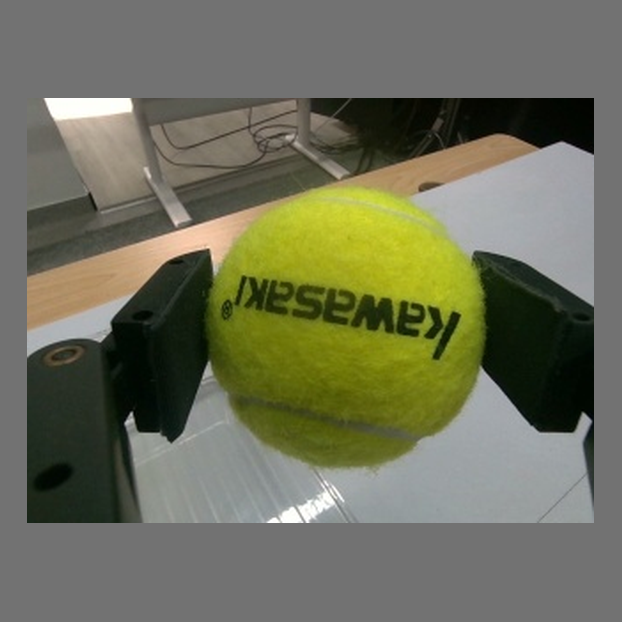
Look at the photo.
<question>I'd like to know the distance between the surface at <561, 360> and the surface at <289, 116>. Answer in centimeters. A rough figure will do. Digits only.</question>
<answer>260</answer>
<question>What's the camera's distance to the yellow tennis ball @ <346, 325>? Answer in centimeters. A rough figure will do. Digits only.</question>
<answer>8</answer>
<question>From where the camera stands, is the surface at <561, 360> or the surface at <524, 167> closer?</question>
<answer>surface at <561, 360></answer>
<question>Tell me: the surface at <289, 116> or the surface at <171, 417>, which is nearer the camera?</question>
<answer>surface at <171, 417></answer>
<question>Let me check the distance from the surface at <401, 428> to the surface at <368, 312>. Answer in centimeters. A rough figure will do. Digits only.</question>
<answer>3</answer>
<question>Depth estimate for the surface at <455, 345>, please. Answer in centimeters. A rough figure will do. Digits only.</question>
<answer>8</answer>
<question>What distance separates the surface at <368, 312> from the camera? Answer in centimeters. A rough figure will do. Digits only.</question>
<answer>8</answer>
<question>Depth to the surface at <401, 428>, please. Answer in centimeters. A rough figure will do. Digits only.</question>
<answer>9</answer>
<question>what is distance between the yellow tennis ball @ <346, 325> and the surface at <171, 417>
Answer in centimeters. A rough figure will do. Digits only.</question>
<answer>4</answer>
